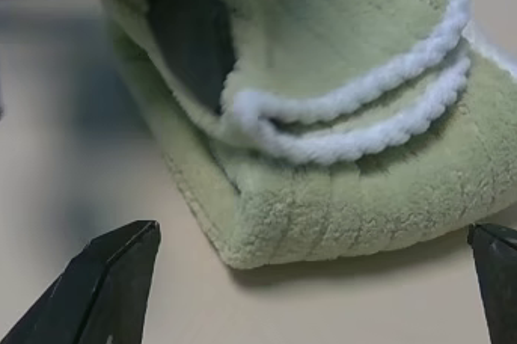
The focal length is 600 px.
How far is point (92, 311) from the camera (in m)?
0.088
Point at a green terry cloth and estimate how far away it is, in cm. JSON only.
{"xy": [290, 166], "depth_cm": 18.1}
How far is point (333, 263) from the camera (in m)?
0.200
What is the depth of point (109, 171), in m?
0.223
